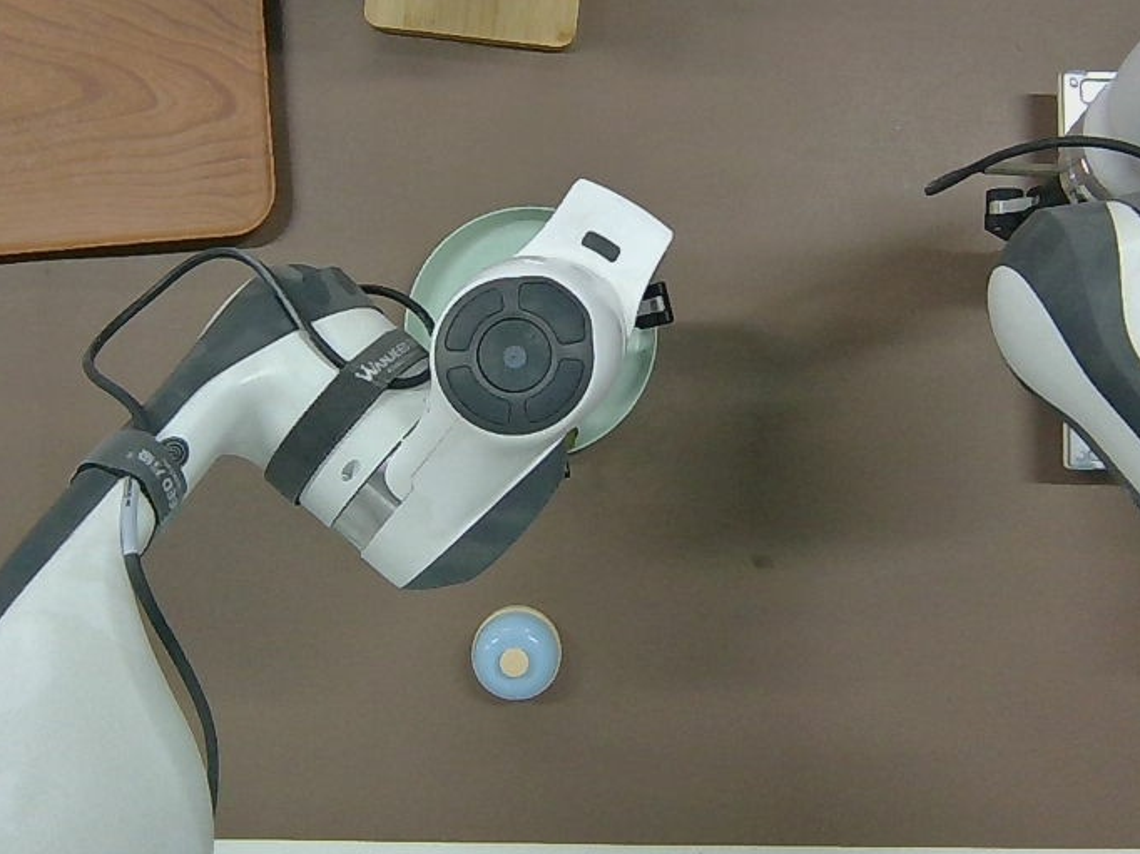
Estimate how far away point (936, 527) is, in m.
0.842
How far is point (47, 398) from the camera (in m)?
0.841
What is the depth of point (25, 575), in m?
0.430
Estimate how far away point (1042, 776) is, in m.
0.820
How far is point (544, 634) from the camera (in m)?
0.812
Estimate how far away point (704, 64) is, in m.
0.874
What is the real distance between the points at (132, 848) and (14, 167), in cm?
61.3
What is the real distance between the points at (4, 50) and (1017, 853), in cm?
95.2
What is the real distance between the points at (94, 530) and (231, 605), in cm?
41.3
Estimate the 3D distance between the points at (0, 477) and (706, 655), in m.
0.535
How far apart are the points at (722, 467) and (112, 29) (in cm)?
56.4
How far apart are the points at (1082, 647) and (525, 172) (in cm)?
54.0
